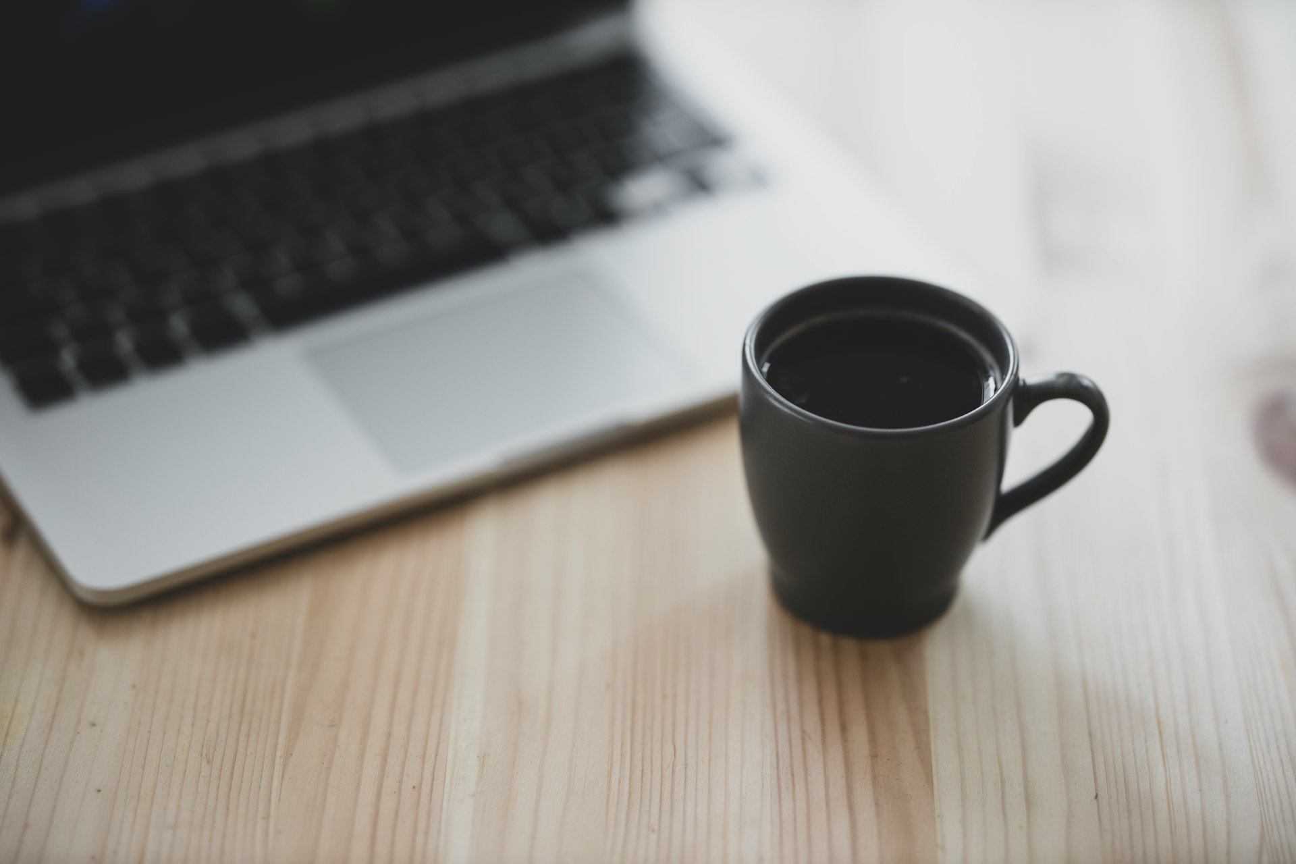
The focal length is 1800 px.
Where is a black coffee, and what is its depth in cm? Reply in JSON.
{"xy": [880, 372], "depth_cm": 55.5}
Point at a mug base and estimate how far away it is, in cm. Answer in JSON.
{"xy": [858, 621], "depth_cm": 58.0}
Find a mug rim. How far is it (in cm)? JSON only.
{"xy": [875, 430], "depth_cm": 51.4}
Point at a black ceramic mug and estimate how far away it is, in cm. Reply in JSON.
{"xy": [889, 482], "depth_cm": 52.4}
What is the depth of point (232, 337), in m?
0.673
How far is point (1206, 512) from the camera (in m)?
0.632
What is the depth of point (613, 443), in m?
0.649
